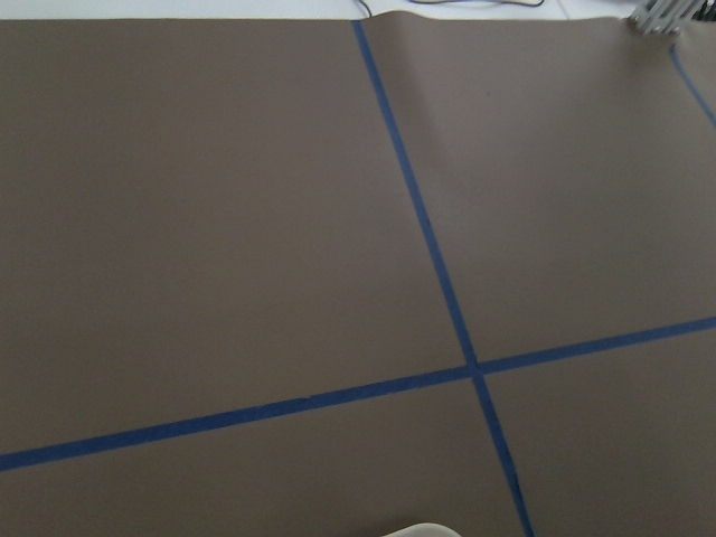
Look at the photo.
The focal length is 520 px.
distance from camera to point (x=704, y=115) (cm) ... 65.1
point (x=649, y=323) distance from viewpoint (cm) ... 48.2
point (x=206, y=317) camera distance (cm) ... 39.3
